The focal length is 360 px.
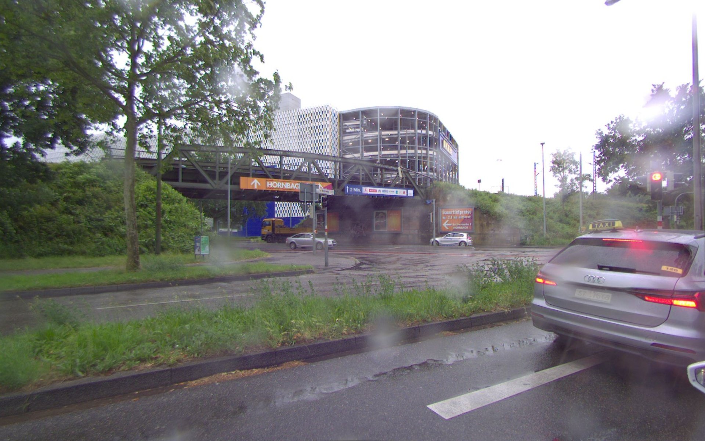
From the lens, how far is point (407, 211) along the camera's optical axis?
1695 inches

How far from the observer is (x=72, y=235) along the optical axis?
1985cm

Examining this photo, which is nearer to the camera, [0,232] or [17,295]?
[17,295]

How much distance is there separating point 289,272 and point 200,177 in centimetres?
2232

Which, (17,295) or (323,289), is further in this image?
(323,289)

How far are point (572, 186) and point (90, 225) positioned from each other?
2035 inches

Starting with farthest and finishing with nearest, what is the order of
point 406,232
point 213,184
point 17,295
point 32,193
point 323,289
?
point 406,232, point 213,184, point 32,193, point 323,289, point 17,295

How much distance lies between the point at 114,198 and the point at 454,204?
31.7 metres

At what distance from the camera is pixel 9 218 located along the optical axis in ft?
64.5

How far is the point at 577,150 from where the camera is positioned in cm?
4037

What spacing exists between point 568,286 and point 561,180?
50.2 metres

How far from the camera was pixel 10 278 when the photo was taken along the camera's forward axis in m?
10.6

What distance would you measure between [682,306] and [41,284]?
1406cm

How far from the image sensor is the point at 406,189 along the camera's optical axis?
41276 mm

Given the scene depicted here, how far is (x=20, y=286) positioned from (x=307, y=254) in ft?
41.5

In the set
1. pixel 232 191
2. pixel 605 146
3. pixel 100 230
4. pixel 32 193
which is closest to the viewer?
pixel 32 193

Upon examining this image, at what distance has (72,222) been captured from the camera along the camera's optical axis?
20.4 meters

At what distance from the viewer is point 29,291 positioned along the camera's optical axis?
29.2 feet

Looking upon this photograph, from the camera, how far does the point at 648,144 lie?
55.7m

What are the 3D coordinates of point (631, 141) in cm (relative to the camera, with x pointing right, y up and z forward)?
(4163, 1180, 5450)

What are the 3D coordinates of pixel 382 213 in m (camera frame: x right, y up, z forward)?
(3.36, 1.17, 44.12)

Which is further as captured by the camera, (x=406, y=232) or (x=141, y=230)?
(x=406, y=232)

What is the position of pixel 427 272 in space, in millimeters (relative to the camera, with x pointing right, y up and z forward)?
(2431, -1597, 12079)
